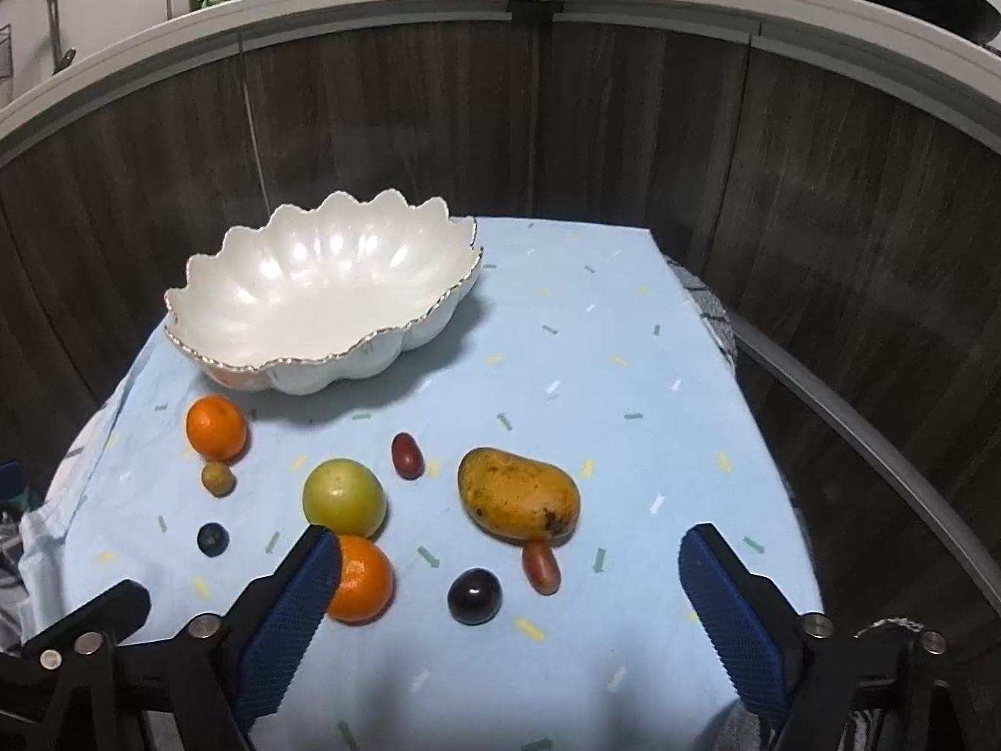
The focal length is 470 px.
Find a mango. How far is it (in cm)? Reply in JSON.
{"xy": [521, 500], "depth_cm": 23.6}
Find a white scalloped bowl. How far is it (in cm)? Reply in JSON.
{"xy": [312, 300], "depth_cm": 41.8}
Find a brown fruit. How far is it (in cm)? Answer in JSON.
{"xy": [404, 450], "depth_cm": 28.4}
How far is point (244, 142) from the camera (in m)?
0.47
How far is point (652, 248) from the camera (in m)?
0.49
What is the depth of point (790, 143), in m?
0.34
